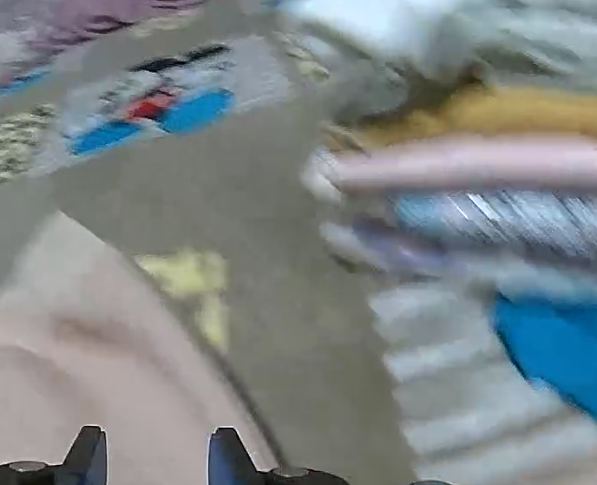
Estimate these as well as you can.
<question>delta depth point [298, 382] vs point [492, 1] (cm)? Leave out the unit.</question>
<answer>4.1</answer>
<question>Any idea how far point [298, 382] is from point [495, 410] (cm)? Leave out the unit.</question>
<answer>8.9</answer>
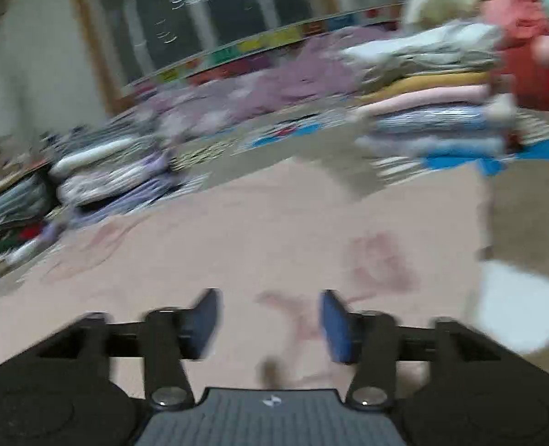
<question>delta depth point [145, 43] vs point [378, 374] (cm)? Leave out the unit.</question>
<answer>163.8</answer>
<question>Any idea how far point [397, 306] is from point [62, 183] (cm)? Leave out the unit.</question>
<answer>72.5</answer>
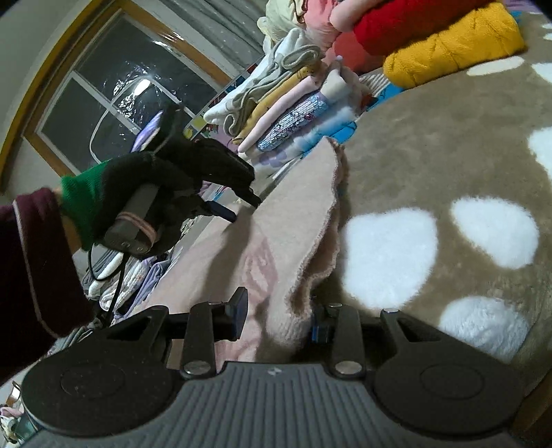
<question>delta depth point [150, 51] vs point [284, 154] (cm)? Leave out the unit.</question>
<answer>103.1</answer>
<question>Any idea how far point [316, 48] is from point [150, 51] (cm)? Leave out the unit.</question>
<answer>188.2</answer>
